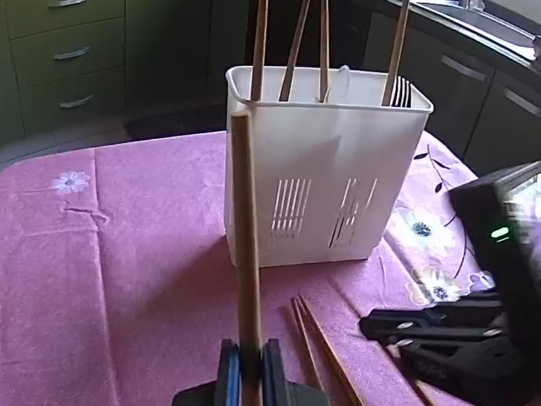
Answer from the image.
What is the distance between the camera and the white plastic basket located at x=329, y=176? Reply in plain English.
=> The camera sees the white plastic basket located at x=329, y=176 at a depth of 312 millimetres.
